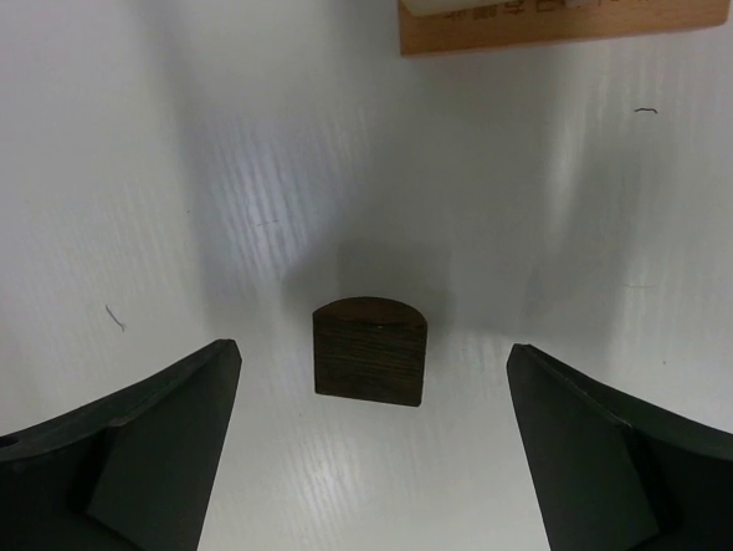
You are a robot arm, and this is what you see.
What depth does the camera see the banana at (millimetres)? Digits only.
not in frame
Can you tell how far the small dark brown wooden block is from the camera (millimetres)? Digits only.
150
